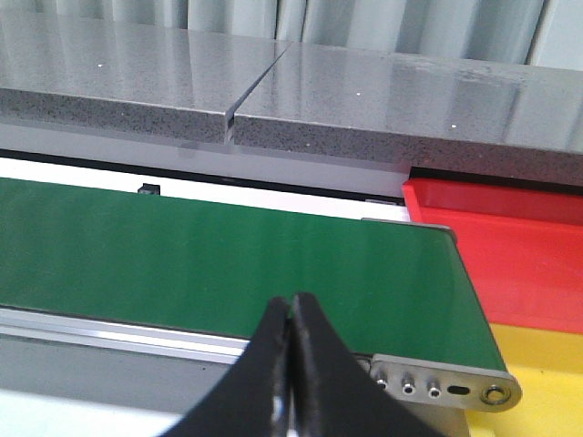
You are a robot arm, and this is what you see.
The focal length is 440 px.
> Does the yellow tray located at (545, 359) lie to the left of the gripper?
no
> Is the green conveyor belt located at (89, 252) located right of the jaws in this frame?
no
> Image-space vertical direction needed to move the yellow tray located at (545, 359) onto the green conveyor belt located at (89, 252): up or down?
up
